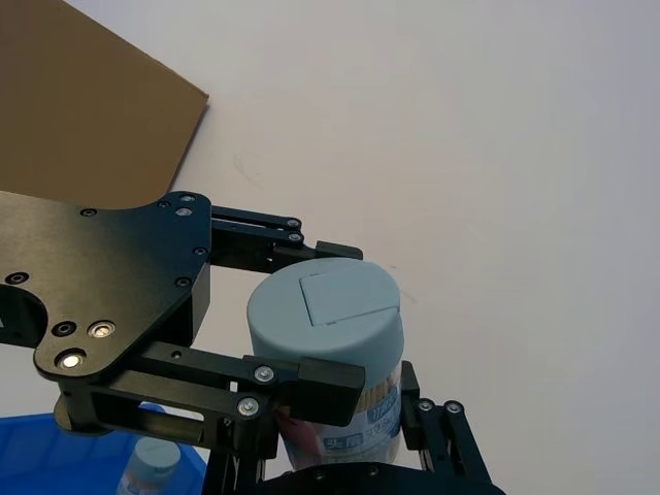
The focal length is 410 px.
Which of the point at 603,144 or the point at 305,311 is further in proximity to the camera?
the point at 603,144

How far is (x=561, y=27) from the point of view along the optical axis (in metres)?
0.431

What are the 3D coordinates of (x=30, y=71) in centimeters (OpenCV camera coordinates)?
(-42.9, -25.5, 58.0)

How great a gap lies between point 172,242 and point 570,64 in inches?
18.06

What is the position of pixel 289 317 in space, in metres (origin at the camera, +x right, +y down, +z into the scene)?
(-0.011, 0.019, 0.111)

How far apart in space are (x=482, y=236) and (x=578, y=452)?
0.715 feet

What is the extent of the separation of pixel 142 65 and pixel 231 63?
0.168 metres

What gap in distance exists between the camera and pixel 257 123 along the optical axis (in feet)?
2.298

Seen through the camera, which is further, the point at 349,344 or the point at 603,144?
the point at 603,144

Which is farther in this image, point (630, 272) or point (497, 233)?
point (497, 233)

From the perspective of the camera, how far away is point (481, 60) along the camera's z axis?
18.88 inches

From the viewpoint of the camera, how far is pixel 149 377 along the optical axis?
10.0 centimetres

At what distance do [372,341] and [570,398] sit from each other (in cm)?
35.2

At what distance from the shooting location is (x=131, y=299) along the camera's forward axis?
4.42 inches

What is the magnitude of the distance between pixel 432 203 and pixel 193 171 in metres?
0.495

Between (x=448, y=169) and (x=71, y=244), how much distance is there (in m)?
0.430

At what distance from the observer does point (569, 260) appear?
0.388 metres

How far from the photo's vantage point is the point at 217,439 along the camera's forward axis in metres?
0.119

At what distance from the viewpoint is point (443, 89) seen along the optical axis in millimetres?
503

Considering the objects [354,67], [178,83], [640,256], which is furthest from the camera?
[178,83]

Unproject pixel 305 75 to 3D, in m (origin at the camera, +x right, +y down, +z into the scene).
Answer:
(-0.036, -0.277, 0.651)

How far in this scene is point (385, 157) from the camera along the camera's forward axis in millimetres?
537

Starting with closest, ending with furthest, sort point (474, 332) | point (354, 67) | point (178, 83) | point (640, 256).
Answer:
point (640, 256)
point (474, 332)
point (354, 67)
point (178, 83)
